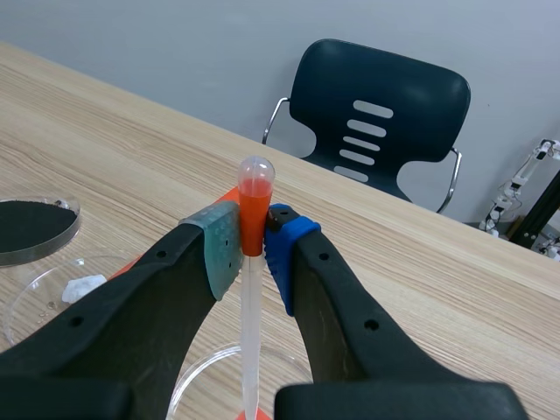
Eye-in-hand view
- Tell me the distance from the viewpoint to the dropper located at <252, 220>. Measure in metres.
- Approx. 0.115m.
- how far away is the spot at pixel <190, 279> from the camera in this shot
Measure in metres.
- Approx. 0.090m.
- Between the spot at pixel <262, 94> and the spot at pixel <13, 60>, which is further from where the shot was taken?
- The spot at pixel <262, 94>.
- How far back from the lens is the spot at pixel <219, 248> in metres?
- Approx. 0.105m.
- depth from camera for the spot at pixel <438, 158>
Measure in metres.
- Approx. 0.912m.
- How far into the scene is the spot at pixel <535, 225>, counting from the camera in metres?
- Approx. 1.505m.
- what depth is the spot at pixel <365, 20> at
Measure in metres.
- Approx. 0.951m.
